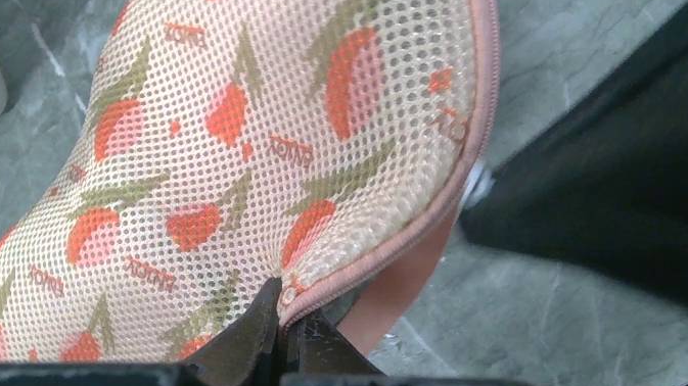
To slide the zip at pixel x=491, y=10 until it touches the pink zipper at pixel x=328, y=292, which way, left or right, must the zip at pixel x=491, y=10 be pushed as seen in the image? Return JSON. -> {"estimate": "left"}
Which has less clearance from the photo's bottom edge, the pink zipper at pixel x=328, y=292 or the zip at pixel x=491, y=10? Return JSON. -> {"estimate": "the pink zipper"}
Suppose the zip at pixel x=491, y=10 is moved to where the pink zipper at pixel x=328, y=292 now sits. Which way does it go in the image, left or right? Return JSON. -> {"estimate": "left"}
